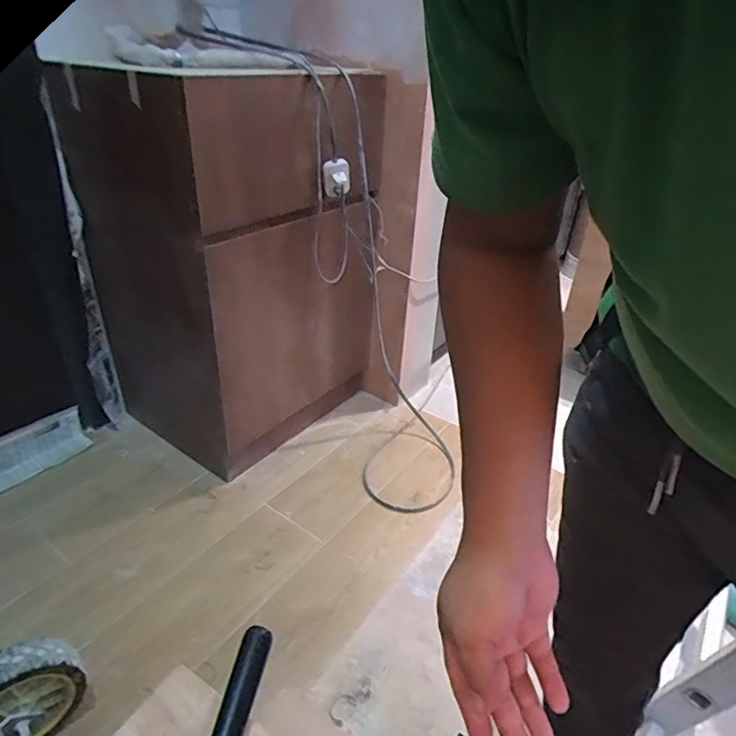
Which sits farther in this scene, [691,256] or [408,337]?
[408,337]

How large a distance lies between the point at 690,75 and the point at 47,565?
4.411 feet

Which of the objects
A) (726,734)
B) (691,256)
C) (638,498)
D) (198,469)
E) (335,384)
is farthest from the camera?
(335,384)

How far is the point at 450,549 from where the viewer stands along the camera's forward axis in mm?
1268

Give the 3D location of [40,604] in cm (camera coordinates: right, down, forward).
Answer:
(-65.9, 47.6, 104.8)

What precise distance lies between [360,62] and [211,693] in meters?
1.264

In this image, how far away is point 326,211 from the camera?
1155 millimetres

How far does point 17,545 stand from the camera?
3.753ft

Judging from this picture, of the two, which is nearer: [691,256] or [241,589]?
[691,256]

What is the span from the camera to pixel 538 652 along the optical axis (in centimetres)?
39.8

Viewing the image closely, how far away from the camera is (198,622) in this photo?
1.040 meters

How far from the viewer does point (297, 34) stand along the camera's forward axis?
1.223 meters

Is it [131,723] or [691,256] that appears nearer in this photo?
[691,256]

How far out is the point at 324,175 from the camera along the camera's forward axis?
1.124 meters

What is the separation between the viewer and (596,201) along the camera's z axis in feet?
0.871

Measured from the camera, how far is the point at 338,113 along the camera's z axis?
1.100 meters

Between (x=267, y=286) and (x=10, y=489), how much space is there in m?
0.832

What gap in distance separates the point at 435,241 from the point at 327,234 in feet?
1.082

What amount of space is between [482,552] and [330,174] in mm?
956

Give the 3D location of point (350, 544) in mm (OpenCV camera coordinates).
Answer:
(-39, 409, 1206)

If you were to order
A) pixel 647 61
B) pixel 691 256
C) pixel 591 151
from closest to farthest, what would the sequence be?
pixel 647 61 < pixel 691 256 < pixel 591 151

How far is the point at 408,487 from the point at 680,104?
1243mm

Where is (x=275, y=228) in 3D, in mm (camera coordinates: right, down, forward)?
(-203, -304, 1138)
